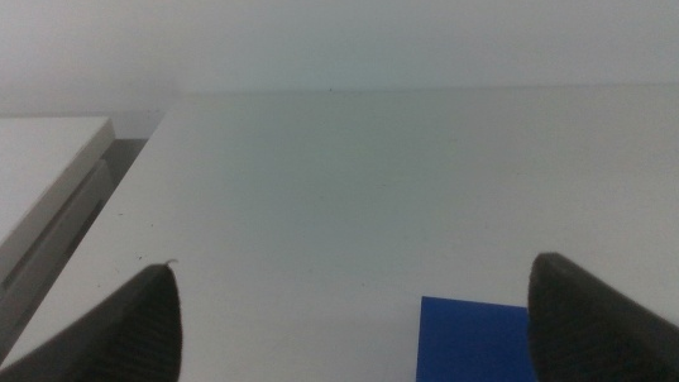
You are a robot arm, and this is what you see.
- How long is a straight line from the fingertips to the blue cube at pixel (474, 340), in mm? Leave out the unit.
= 167
